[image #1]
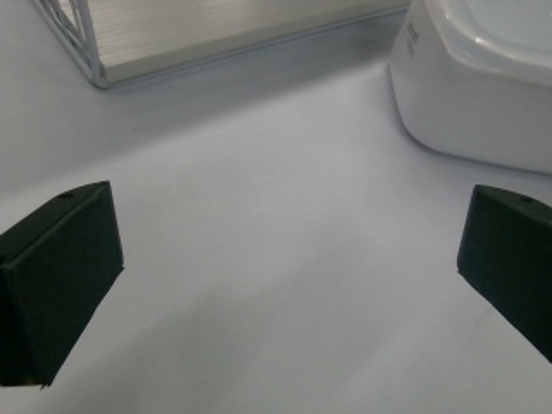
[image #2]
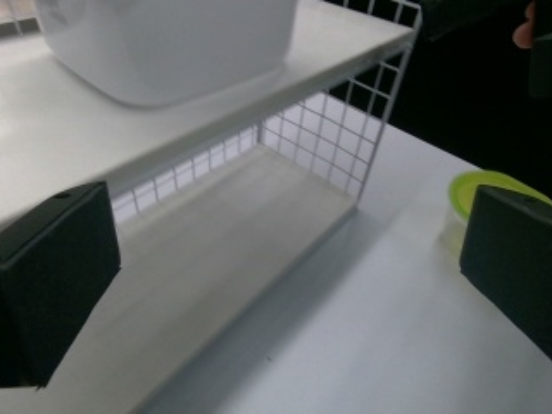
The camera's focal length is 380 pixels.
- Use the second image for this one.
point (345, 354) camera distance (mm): 308
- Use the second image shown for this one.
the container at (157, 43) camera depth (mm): 153
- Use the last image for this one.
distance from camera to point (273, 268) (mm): 343
